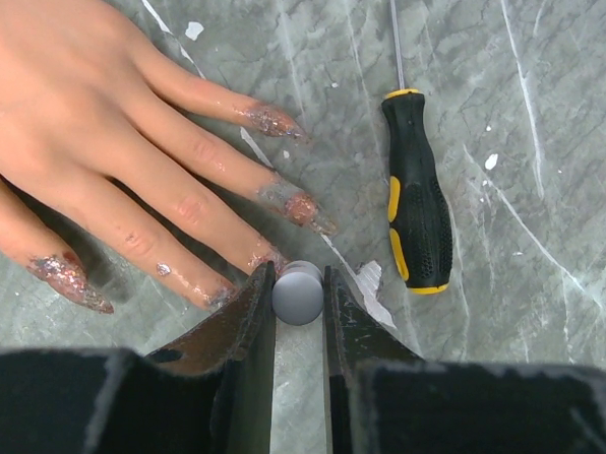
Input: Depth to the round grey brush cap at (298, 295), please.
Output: It's 12.5 centimeters away.
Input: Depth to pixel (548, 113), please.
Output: It's 20.6 centimeters away.
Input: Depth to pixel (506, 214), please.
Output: It's 20.5 centimeters away.
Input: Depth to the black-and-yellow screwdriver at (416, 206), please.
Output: It's 17.4 centimeters away.
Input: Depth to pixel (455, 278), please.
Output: It's 20.3 centimeters away.
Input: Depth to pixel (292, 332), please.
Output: It's 19.1 centimeters away.
